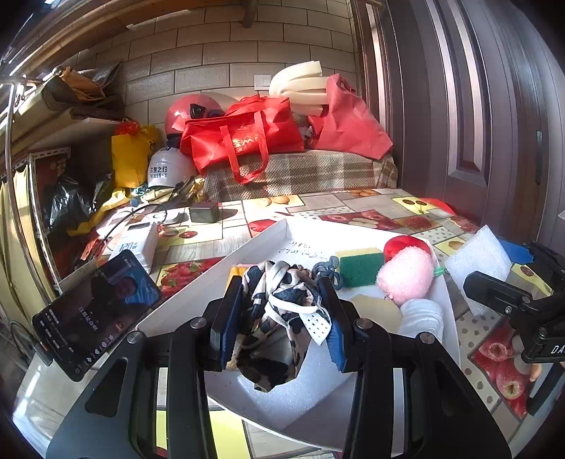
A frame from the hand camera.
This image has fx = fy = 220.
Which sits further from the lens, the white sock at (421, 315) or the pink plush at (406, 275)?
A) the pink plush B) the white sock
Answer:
A
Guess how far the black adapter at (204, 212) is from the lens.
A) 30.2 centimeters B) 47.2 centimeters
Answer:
B
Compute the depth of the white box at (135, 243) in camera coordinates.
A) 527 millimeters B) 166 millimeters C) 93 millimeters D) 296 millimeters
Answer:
D
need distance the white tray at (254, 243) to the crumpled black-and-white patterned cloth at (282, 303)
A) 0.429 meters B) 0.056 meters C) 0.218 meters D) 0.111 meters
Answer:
C
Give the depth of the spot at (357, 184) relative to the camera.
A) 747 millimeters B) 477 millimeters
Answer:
A
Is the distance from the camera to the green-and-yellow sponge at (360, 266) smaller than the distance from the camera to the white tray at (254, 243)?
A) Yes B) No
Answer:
A
